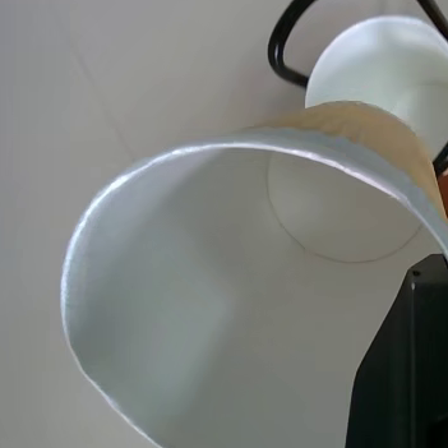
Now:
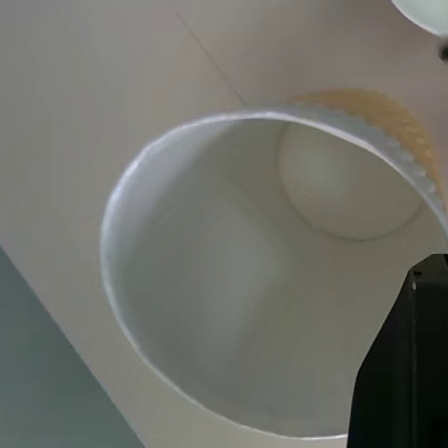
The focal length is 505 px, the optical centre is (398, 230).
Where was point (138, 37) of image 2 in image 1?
[55, 120]
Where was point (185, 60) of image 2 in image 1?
[102, 150]
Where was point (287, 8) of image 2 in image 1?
[215, 117]
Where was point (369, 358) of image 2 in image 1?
on the gripper
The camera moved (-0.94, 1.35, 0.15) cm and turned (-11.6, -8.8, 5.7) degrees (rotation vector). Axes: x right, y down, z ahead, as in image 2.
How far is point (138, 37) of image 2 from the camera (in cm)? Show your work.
Same point in image 1: (55, 120)
Lens distortion: too large to triangulate
Depth by eye ≈ 40.4 cm
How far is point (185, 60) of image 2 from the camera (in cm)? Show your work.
Same point in image 1: (102, 150)
Lens distortion: too large to triangulate
Depth by eye ≈ 39.2 cm
